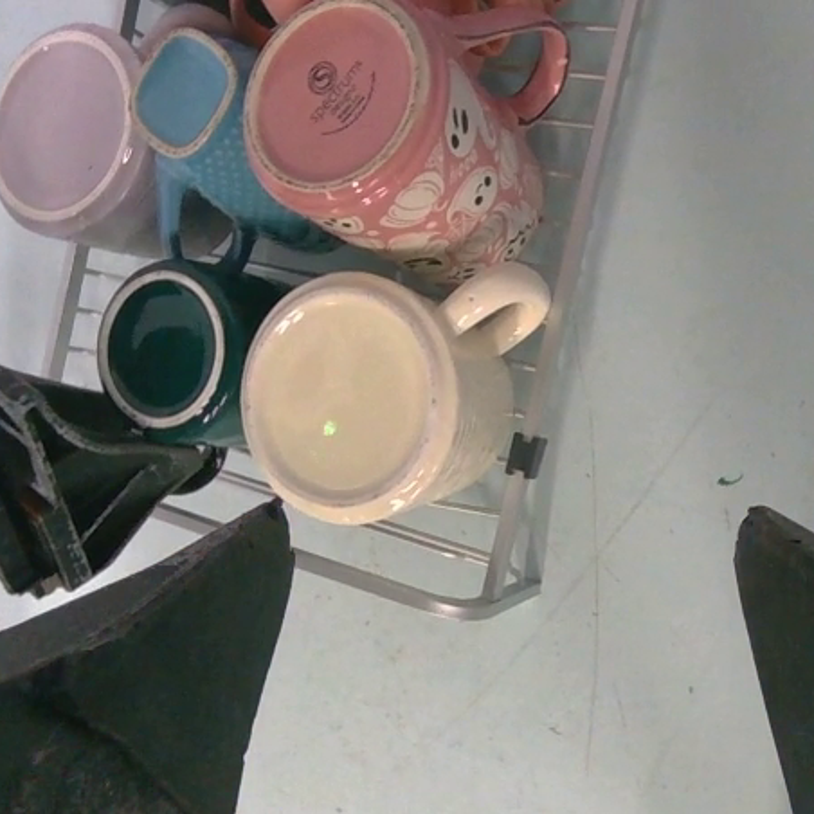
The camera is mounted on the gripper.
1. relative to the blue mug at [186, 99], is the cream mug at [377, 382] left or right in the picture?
Right
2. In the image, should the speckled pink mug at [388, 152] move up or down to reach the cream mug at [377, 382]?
Down
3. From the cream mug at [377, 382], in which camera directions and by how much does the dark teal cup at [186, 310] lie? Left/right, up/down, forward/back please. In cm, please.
Left: 9.0cm, up: 3.4cm and forward: 3.3cm
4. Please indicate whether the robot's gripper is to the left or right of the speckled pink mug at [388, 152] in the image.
Right
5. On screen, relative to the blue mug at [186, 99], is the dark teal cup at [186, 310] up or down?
Down
